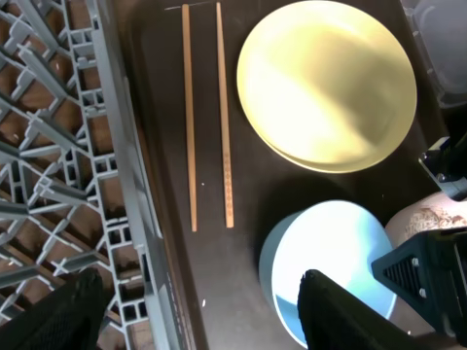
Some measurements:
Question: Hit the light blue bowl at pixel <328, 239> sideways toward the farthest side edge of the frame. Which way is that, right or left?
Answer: Left.

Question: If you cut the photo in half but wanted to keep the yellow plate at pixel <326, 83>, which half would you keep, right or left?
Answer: Right.

